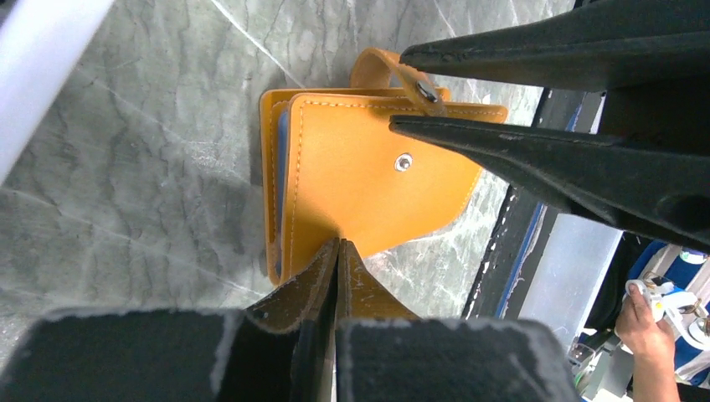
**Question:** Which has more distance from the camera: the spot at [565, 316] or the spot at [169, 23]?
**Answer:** The spot at [565, 316]

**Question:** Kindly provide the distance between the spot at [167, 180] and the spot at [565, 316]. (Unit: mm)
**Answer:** 617 millimetres

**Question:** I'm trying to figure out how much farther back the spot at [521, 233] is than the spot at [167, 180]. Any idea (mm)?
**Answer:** 208 millimetres

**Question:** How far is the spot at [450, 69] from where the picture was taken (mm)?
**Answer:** 112 millimetres

